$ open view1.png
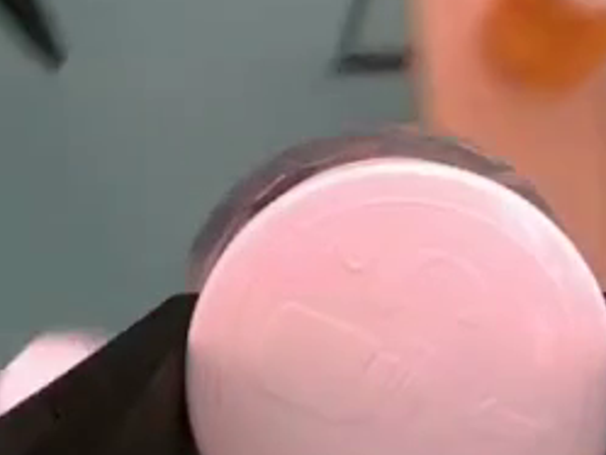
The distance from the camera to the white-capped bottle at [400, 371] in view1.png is 8.7 centimeters.
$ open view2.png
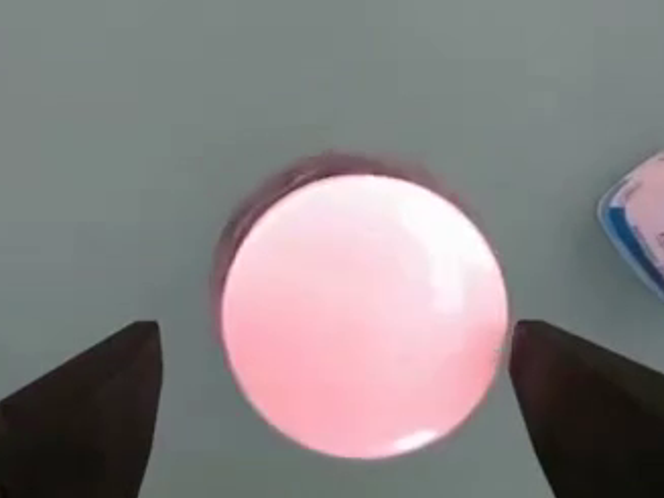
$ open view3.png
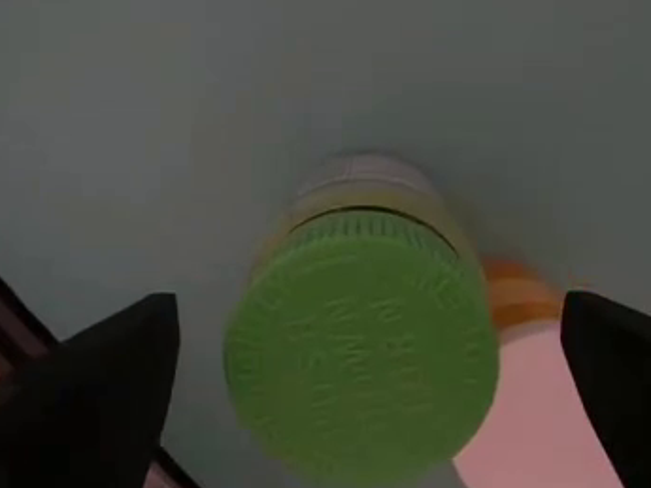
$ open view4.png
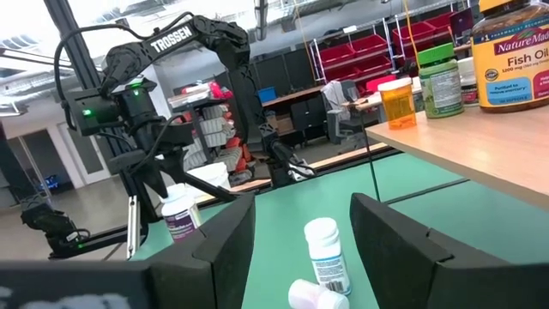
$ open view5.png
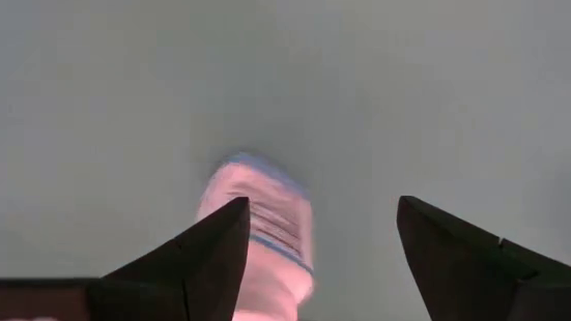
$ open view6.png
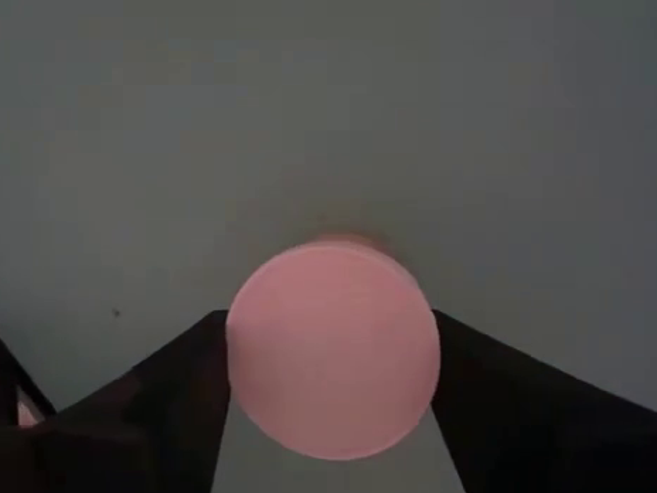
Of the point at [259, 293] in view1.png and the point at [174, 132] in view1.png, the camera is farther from the point at [174, 132] in view1.png.
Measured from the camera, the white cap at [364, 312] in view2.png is 9.2 centimeters away.
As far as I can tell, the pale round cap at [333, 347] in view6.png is 9.5 centimeters from the camera.
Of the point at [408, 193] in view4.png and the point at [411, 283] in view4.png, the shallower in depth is the point at [411, 283] in view4.png.
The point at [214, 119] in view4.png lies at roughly 273.2 centimeters from the camera.
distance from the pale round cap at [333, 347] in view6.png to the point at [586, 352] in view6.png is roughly 11.3 centimeters
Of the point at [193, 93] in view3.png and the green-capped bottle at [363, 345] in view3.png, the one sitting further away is the point at [193, 93] in view3.png.
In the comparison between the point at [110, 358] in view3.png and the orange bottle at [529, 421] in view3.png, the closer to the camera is the point at [110, 358] in view3.png.
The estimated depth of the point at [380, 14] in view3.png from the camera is 17.3 centimeters.
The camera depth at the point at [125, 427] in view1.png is 7.1 centimeters.
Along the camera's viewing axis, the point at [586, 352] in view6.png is 16.5 centimeters out.
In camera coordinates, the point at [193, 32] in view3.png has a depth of 17.6 centimeters.
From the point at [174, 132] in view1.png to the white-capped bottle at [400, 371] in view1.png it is 31.5 centimeters.
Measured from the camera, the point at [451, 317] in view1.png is 8.6 centimeters away.
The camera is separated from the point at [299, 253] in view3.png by 9.8 centimeters.
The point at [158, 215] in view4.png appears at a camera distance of 72.5 centimeters.
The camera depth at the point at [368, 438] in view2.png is 9.3 centimeters.
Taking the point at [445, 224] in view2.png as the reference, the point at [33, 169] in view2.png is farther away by 12.7 centimeters.
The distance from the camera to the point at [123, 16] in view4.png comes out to 361.8 centimeters.
